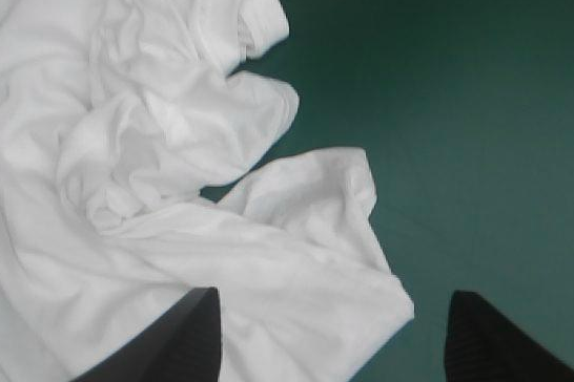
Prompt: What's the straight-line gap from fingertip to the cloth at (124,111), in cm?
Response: 22.5 centimetres

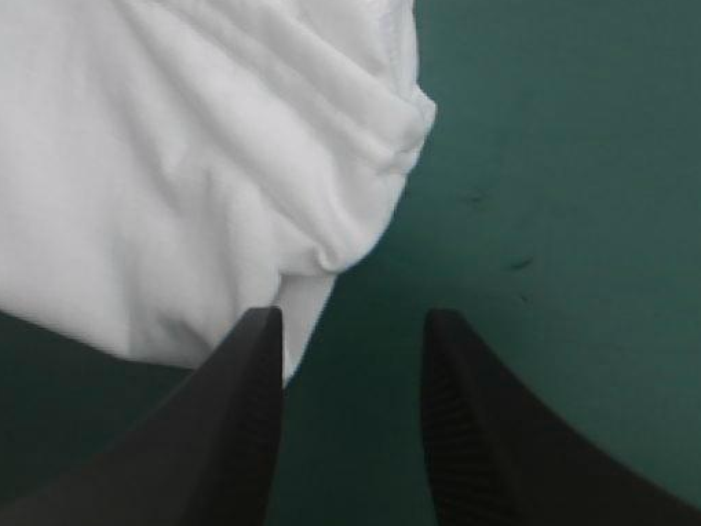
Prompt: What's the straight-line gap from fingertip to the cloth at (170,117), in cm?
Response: 9.3 centimetres

